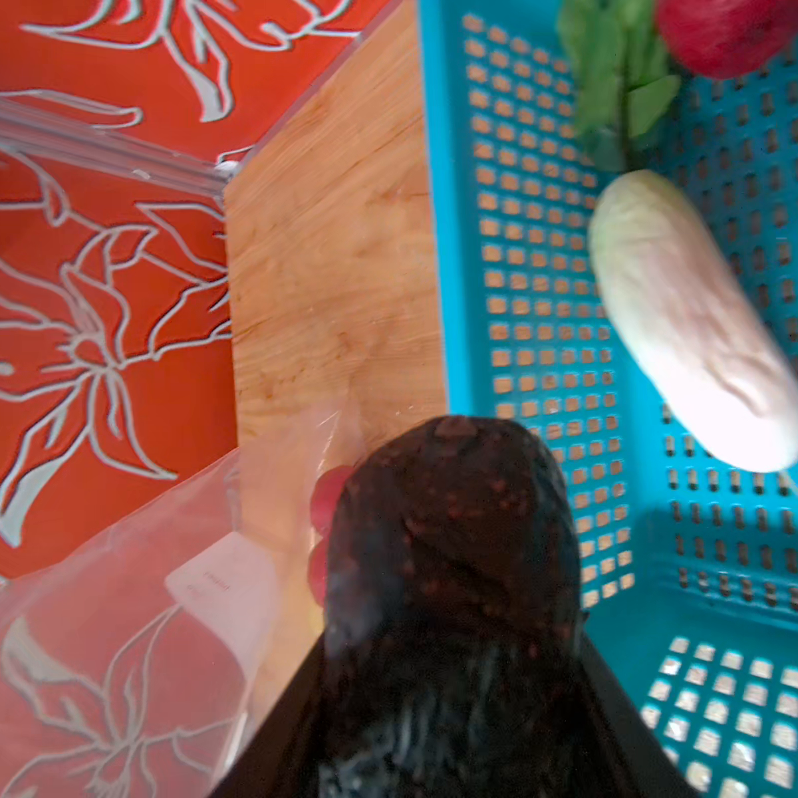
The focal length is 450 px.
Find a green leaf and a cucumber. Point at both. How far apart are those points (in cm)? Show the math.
Green leaf: at (616, 90), depth ≈ 20.5 cm
Cucumber: at (699, 324), depth ≈ 17.2 cm
Gap across the image ≈ 10.7 cm
Depth gap = 20.5 - 17.2 = 3.3 cm
Distance = sqrt(gap across the image^2 + depth gap^2) = sqrt(10.7^2 + 3.3^2) = 11.2 cm
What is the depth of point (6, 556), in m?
0.505
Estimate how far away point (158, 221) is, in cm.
63.2
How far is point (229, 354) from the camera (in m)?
0.688
